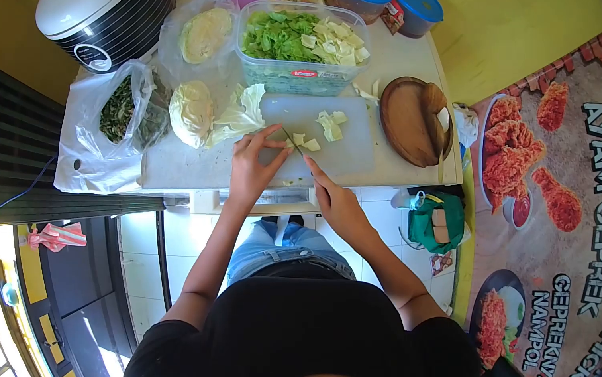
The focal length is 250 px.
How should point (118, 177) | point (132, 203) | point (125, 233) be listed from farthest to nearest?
1. point (125, 233)
2. point (132, 203)
3. point (118, 177)

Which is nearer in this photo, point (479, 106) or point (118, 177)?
point (118, 177)

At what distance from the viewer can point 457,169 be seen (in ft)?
1.626

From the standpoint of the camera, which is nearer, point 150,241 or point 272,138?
point 272,138

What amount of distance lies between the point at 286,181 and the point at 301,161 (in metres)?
0.044

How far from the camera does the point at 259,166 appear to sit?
0.374 m

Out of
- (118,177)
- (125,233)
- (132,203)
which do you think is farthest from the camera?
(125,233)

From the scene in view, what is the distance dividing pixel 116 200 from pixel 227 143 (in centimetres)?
68.9

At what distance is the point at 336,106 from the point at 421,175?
0.757 ft

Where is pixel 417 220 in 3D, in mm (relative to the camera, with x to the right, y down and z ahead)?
(699, 195, 1346)

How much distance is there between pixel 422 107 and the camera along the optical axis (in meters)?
0.461

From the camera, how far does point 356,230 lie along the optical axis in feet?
1.200

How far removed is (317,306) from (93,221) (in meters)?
1.499

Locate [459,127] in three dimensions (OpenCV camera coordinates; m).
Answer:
(0.995, -0.360, 1.259)

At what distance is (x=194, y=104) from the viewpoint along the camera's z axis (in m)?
0.349

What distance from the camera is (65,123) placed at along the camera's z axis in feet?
1.117

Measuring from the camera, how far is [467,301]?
1.308 m

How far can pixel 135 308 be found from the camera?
3.720ft

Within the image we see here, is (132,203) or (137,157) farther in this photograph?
(132,203)

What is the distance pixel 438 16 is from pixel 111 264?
1.747 metres

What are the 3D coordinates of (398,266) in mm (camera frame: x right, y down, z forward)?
(170, 134, 383)

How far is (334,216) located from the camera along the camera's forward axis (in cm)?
37.1

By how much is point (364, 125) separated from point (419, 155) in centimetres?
13.3
